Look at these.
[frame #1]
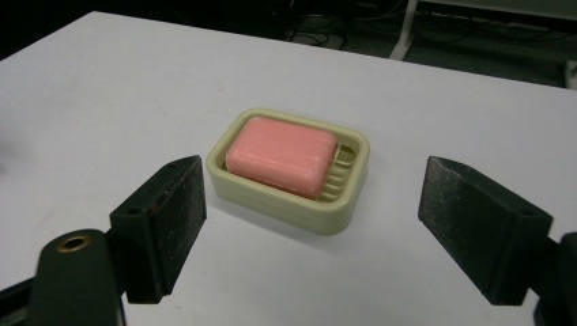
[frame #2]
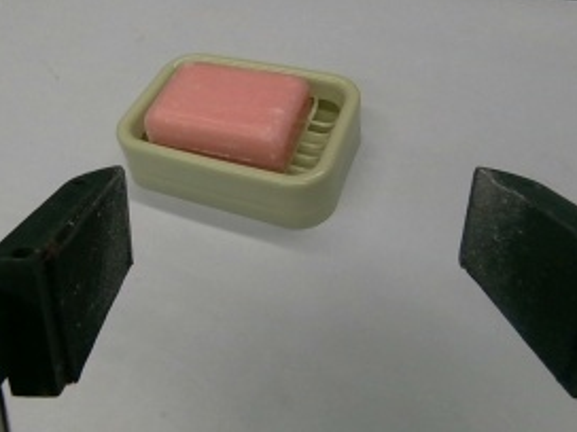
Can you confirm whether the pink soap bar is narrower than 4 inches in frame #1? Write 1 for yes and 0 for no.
1
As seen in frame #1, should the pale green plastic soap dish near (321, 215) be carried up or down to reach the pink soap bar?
up
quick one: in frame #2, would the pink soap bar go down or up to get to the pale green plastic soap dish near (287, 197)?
down
